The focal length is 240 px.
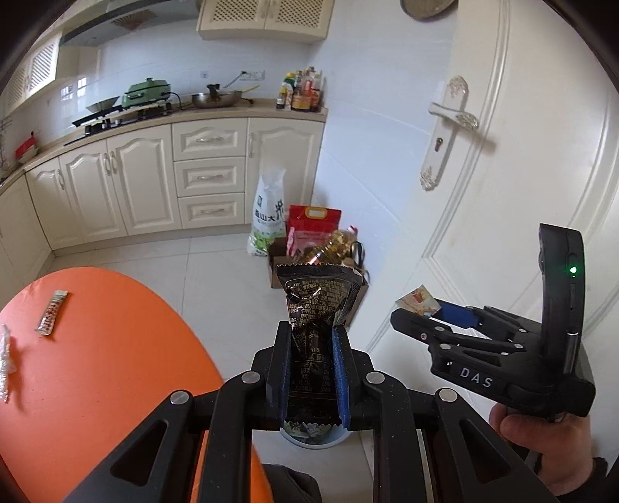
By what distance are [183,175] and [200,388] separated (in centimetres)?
137.7

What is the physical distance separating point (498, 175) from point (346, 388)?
438 millimetres

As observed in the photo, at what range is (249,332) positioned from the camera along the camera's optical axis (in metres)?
1.114

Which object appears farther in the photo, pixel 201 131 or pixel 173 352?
pixel 201 131

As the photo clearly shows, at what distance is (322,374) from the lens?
0.100 m

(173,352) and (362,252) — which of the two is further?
(362,252)

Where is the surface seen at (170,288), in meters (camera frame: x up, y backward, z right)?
(-0.082, -1.214, -0.757)

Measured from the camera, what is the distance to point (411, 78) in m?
0.550

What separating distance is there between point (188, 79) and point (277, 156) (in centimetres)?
97.5

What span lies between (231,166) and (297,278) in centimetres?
140.3

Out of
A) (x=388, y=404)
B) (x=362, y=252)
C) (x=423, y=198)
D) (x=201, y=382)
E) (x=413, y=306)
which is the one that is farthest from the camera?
(x=362, y=252)

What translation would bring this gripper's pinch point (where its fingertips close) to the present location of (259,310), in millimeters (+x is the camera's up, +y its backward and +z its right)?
(-151, -1089, -240)

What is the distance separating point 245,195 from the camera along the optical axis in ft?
4.783

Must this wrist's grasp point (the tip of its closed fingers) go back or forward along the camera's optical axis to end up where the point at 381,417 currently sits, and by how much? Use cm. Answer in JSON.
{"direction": "back", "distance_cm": 7.1}

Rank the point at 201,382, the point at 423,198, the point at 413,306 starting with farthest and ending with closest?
1. the point at 423,198
2. the point at 201,382
3. the point at 413,306

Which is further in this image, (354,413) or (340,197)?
(340,197)

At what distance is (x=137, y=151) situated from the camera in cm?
102.8

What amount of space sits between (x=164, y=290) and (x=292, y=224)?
0.788m

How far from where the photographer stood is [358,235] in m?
1.059

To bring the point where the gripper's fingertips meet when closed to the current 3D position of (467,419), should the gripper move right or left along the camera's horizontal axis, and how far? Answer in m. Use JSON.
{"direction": "right", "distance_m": 0.048}

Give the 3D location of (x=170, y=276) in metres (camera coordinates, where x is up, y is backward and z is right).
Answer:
(-0.021, -1.269, -0.793)

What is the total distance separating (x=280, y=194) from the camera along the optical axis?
123.9 cm

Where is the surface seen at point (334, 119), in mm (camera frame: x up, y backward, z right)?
(814, -1122, 141)

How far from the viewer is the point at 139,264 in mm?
1285

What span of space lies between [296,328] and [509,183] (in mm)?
415

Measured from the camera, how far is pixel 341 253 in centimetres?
107.6

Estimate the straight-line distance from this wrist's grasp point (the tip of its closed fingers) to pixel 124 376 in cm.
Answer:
24.6
